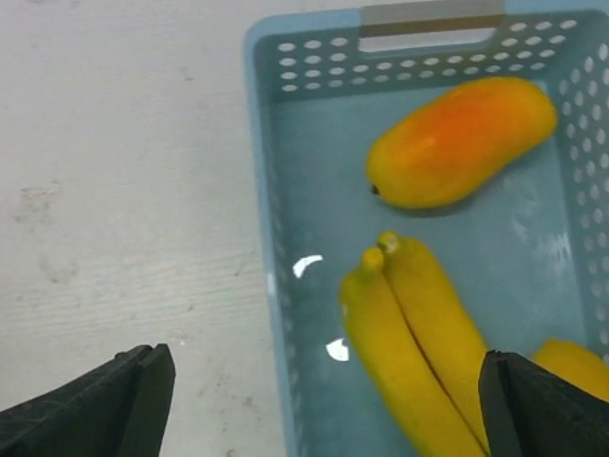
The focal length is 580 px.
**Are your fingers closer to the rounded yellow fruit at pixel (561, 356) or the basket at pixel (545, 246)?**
the rounded yellow fruit

